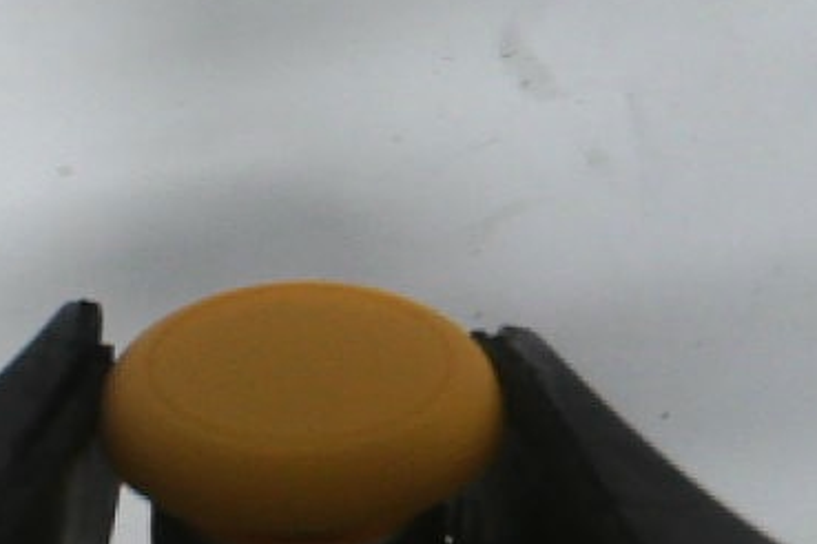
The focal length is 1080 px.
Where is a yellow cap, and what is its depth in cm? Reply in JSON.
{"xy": [295, 419], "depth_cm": 9.8}
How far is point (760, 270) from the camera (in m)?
0.21
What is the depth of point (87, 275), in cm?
20.8
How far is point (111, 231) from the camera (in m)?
0.21
